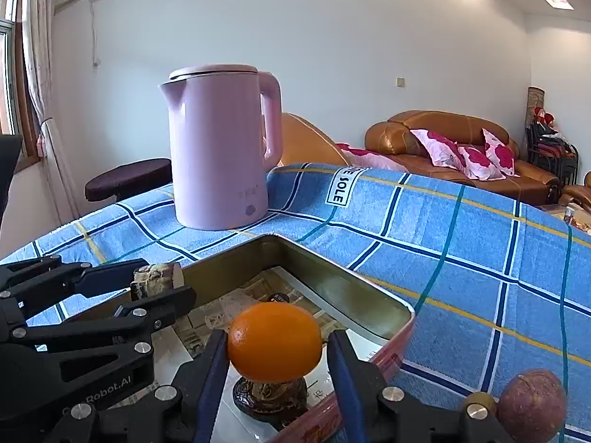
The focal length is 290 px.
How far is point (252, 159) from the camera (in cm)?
36.6
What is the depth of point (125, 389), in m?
0.096
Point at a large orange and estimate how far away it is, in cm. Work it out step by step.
Position in the image: (274, 340)
Edge pixels: (228, 342), (321, 342)
Apparent span = 321 − 228 = 93 px
Physical span ≈ 3.7 cm
Distance from the camera = focal length × physical span ÷ apparent span = 290 × 3.7 ÷ 93 = 11.5 cm
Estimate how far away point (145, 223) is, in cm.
39.3
